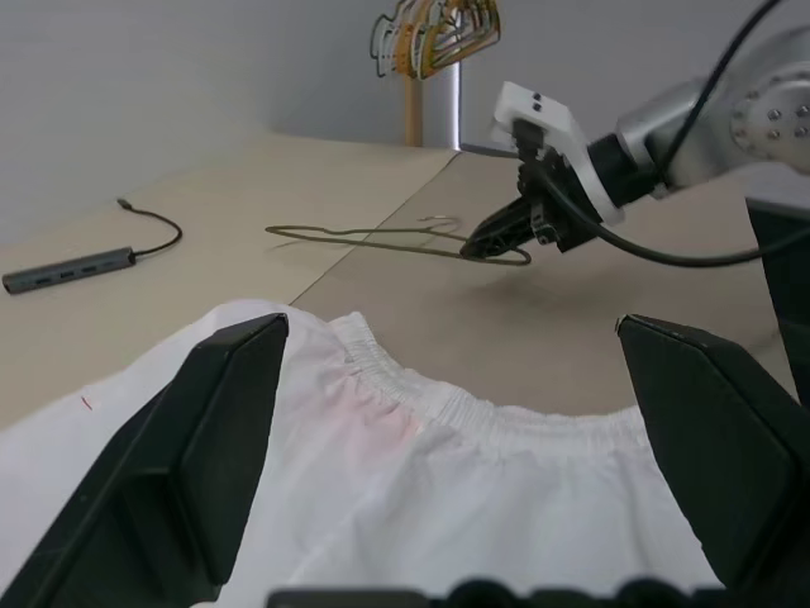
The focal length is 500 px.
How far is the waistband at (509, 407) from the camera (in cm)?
29.9
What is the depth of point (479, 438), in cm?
28.4
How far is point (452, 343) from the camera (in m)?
0.376
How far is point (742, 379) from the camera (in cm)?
7.1
